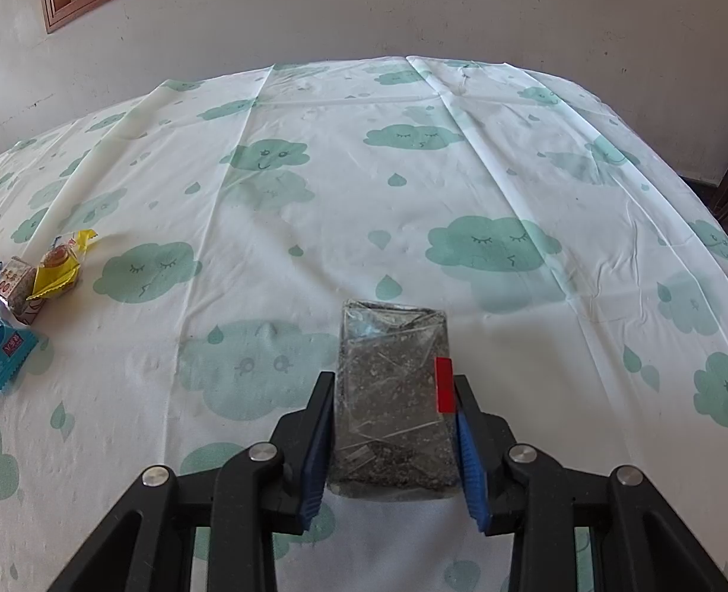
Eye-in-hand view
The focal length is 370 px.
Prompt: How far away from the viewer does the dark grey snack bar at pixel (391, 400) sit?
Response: 10.1 centimeters

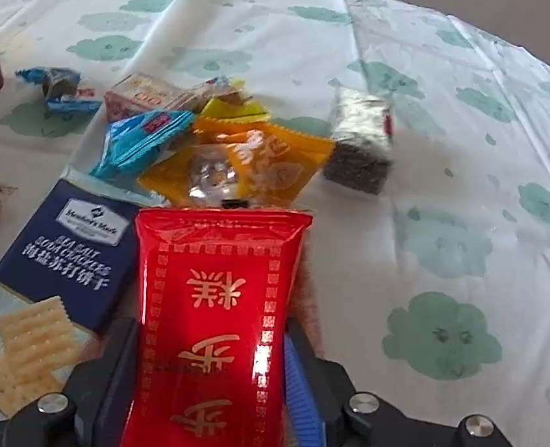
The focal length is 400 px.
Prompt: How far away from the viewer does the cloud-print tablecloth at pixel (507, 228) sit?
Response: 23.0 centimeters

